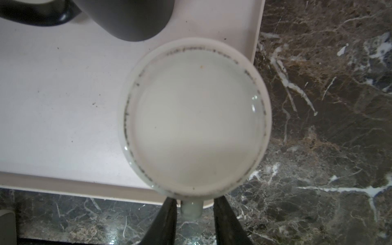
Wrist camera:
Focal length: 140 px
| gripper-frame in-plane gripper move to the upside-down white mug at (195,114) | 0.1 cm right, then 6.0 cm up |
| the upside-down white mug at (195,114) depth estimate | 6.6 cm |
